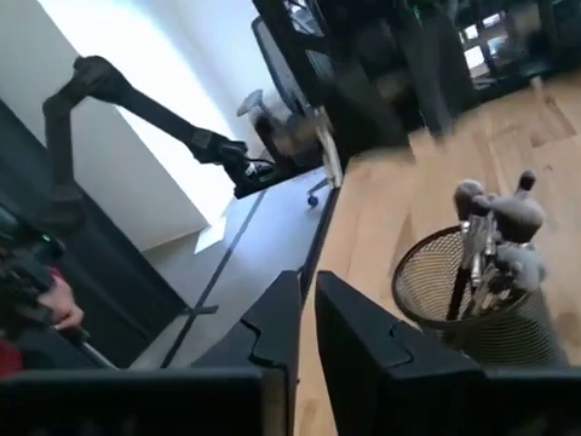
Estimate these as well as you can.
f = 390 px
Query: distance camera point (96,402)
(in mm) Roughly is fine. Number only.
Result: 34
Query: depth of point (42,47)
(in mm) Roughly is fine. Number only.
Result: 2157
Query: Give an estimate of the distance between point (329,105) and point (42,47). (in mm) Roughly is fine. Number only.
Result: 2210
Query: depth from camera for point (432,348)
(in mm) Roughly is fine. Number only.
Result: 66
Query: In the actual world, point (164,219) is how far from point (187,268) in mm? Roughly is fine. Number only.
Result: 533
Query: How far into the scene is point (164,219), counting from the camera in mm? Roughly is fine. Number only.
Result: 3211
